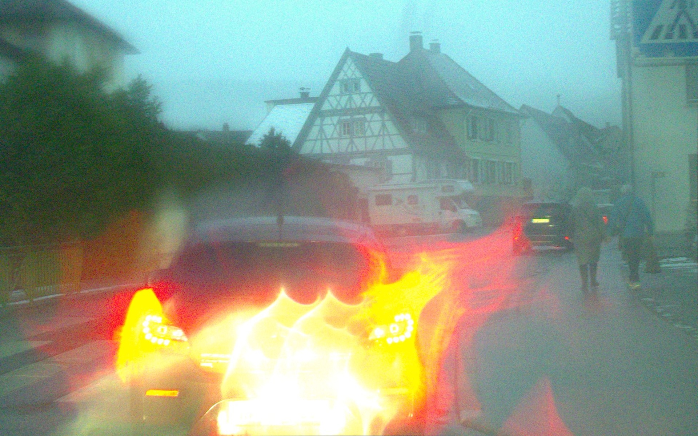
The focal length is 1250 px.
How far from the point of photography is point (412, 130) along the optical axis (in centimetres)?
7255

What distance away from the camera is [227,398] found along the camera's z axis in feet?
20.3

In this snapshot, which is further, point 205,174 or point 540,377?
point 205,174

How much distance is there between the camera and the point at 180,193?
2923 cm

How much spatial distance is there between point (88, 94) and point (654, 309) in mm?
14038

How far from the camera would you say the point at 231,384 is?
244 inches

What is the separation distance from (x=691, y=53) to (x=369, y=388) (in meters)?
4.04

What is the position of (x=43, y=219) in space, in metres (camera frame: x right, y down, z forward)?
(-6.13, 0.12, 25.17)

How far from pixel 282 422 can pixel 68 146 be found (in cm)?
2011

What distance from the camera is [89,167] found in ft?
84.0

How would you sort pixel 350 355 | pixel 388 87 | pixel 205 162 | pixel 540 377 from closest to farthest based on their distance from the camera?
pixel 350 355, pixel 540 377, pixel 205 162, pixel 388 87

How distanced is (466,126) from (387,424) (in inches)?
2895

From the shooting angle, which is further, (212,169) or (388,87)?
(388,87)

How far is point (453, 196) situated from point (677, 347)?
176ft

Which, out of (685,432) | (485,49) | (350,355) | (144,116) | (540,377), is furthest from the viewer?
(144,116)

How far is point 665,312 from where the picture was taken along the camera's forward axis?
16.4 meters

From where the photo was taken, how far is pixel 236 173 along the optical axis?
32.8 metres

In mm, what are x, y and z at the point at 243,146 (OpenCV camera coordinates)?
(-2876, -1862, 34555)

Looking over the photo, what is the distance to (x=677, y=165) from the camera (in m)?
33.5

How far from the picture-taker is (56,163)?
82.0 ft

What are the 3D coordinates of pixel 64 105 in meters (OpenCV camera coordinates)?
(-5.79, -2.20, 25.56)

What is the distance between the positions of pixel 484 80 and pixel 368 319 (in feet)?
10.7

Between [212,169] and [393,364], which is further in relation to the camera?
[212,169]
